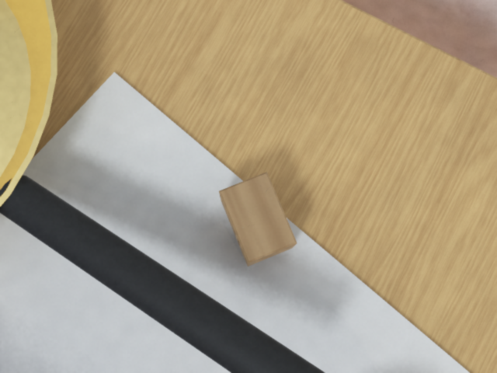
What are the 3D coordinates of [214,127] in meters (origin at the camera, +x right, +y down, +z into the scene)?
(-0.019, -0.033, 0.347)

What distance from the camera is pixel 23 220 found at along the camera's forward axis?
292mm

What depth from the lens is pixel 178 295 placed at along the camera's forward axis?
0.885 feet

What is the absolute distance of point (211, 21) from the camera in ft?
1.18

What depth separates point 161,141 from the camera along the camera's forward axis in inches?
13.50

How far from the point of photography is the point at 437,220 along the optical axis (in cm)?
33.9

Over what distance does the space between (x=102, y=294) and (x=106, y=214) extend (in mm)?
43

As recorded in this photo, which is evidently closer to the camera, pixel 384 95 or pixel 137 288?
pixel 137 288

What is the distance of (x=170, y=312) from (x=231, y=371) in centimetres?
3.6

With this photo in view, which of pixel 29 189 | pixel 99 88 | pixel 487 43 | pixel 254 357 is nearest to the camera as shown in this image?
pixel 254 357

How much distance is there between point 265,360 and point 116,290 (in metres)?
0.07

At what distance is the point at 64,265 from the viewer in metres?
0.33

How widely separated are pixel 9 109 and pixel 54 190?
0.172 feet

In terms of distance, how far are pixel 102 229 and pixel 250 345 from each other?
0.09 meters

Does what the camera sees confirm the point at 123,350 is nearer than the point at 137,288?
No

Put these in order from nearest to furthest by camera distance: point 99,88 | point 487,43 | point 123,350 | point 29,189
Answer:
point 29,189, point 123,350, point 99,88, point 487,43

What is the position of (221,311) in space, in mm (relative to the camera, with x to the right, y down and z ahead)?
(-12, 54, 268)

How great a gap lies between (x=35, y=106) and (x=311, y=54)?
155 millimetres

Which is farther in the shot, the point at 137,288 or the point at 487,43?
the point at 487,43

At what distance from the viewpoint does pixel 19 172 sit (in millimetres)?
296

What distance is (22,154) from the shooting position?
12.23 inches

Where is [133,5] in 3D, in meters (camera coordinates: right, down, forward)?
(-0.067, -0.105, 0.359)

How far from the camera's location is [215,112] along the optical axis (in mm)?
349
